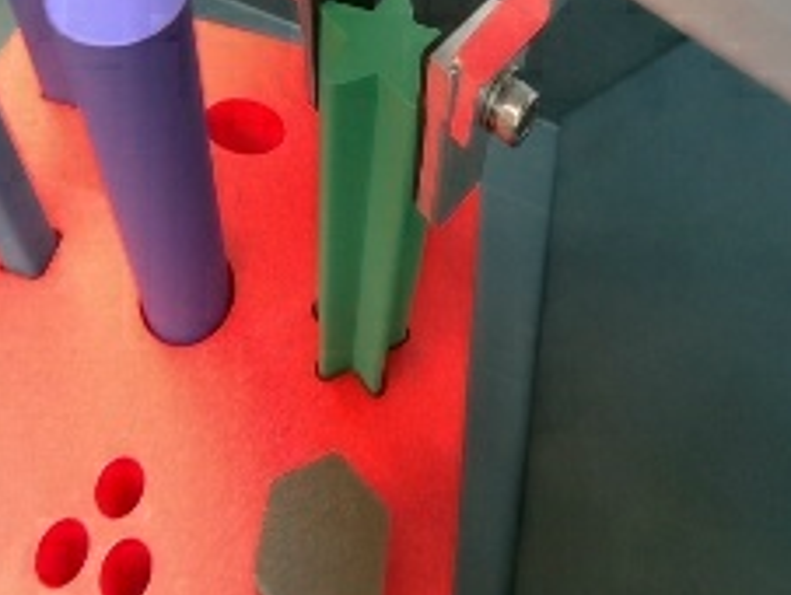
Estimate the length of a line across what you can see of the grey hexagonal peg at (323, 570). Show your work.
Actual size ≈ 3.0 cm
Edge pixels: (257, 570), (386, 570)
Size in pixels = 386 - 257 = 129 px
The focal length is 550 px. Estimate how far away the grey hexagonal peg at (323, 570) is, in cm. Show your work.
Depth = focal length · actual size / size in pixels = 550 · 3.0 / 129 = 12.8 cm
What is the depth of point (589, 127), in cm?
32.1
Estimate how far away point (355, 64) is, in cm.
12.5
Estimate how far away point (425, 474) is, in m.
0.188
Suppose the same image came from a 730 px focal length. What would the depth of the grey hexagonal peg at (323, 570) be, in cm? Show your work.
Depth = focal length · actual size / size in pixels = 730 · 3.0 / 129 = 17.0 cm
